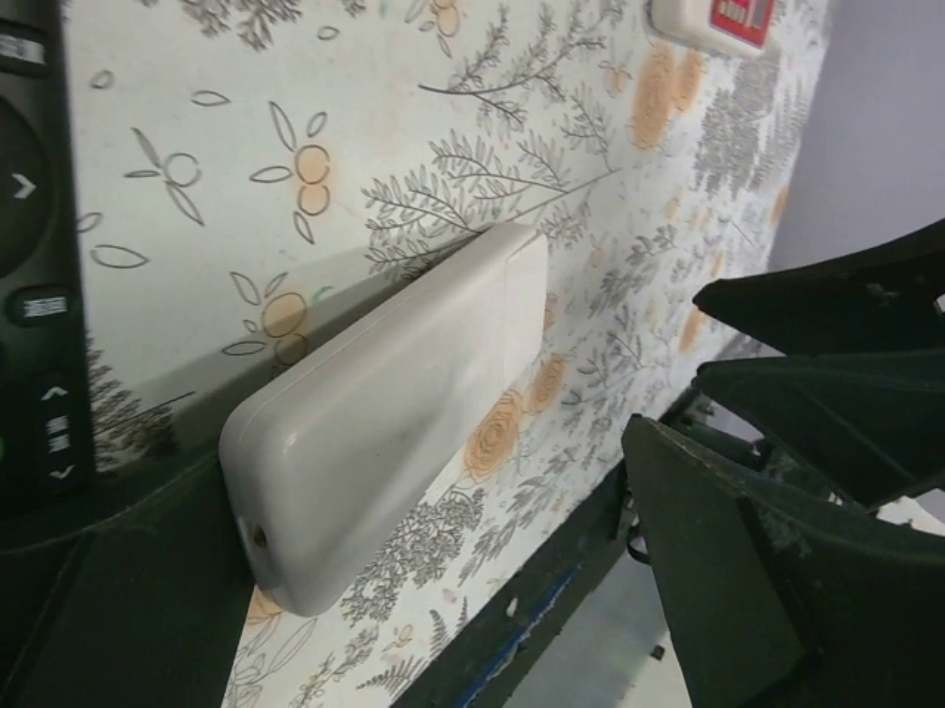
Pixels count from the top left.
To line up with the black remote, the gripper must shift left.
